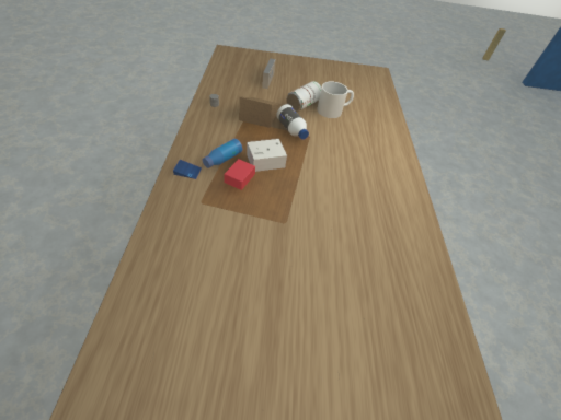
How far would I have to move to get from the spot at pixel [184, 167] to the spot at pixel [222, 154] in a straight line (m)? 0.11 m
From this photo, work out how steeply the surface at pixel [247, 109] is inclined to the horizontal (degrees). 90°
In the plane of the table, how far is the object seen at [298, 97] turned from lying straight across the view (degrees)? 48°
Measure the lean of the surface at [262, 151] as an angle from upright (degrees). 89°
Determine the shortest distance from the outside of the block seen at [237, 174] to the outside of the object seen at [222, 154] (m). 0.03 m
